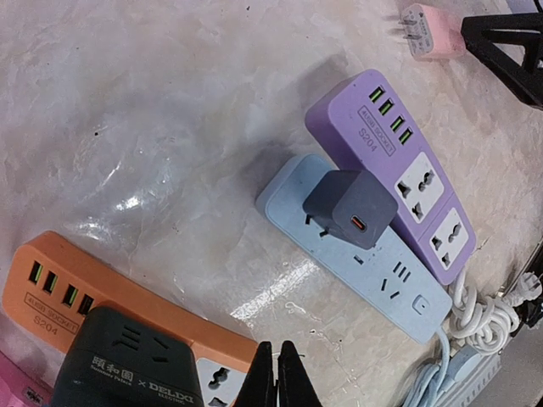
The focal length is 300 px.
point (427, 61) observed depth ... 0.205 metres
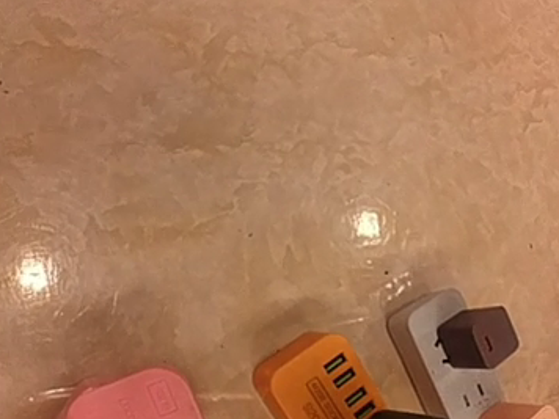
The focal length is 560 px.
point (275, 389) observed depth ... 0.262 metres
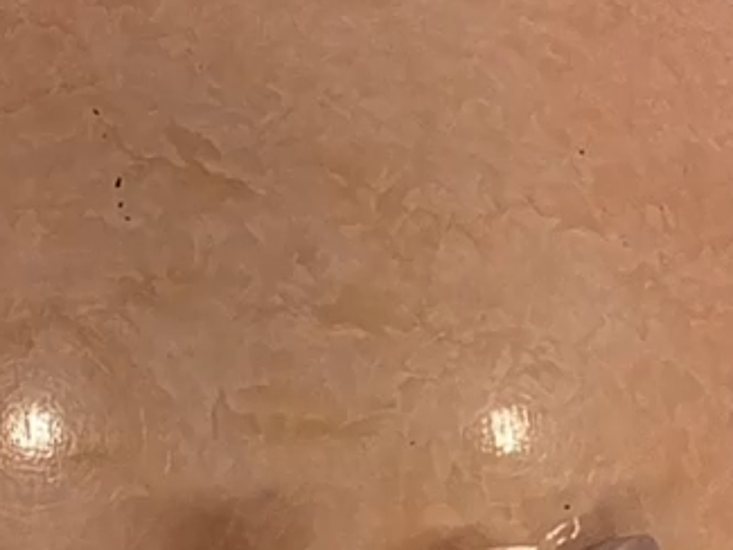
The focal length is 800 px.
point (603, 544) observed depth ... 0.355 metres
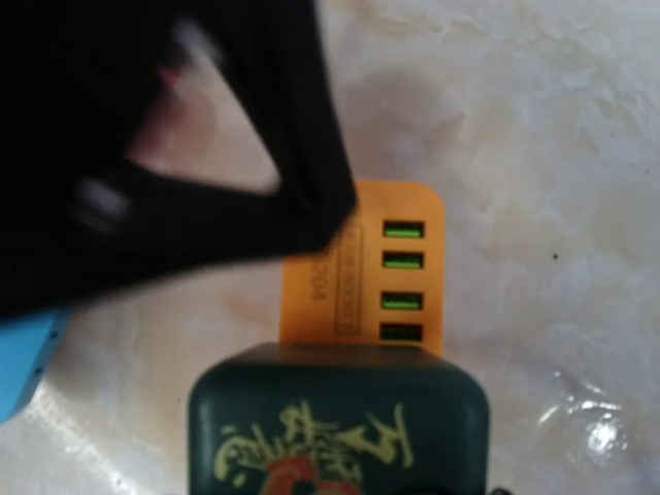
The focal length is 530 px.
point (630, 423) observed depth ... 0.176 metres
